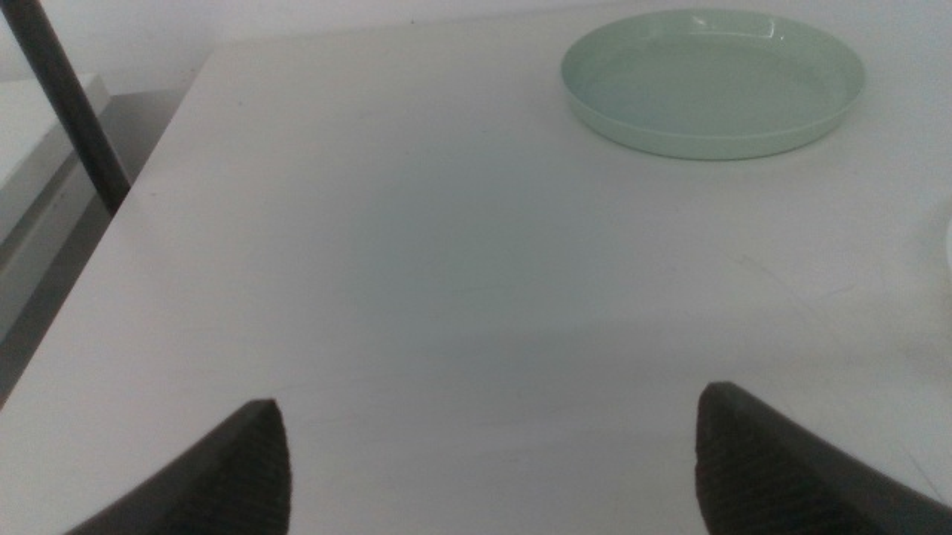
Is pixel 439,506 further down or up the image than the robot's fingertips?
down
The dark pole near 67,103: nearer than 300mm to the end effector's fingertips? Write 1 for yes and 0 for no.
0
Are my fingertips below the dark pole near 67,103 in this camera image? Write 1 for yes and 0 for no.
1
